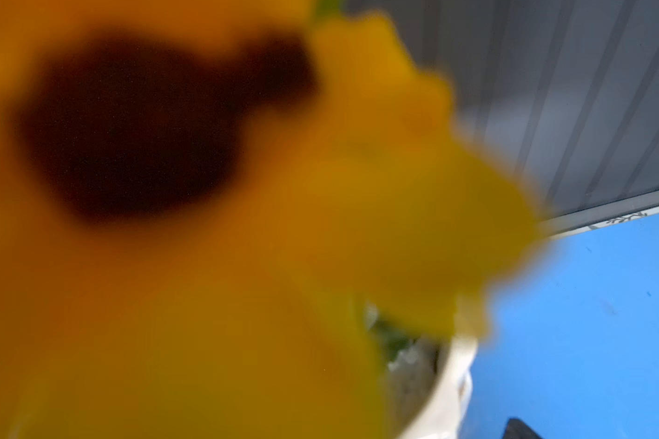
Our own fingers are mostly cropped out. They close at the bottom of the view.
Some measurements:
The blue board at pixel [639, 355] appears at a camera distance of 13.8 cm.
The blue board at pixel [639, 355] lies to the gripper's right.
